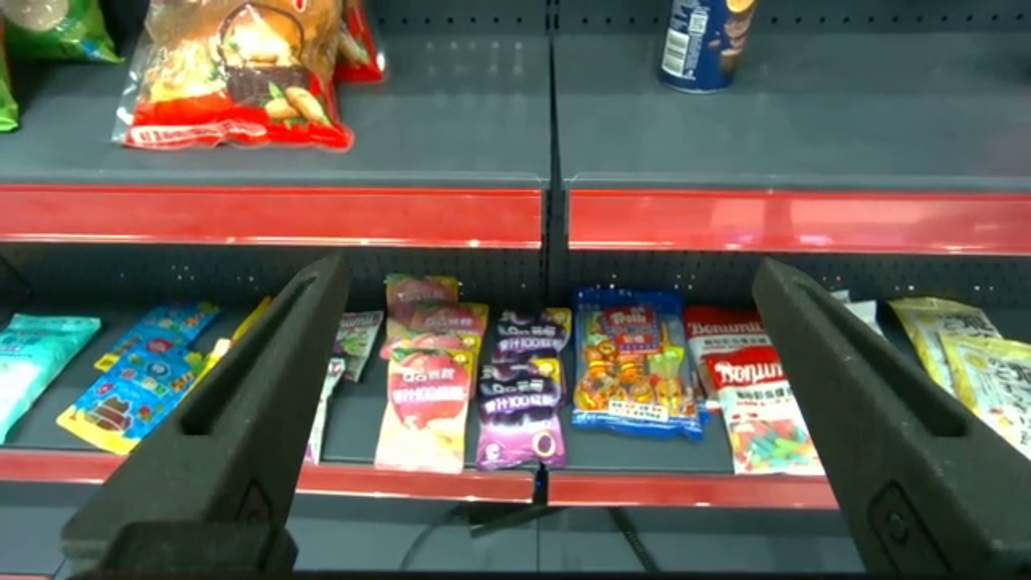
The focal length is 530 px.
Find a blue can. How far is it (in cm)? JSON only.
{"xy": [701, 41], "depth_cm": 42.7}
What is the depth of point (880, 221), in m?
0.353
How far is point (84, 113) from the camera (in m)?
0.449
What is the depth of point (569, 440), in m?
0.657
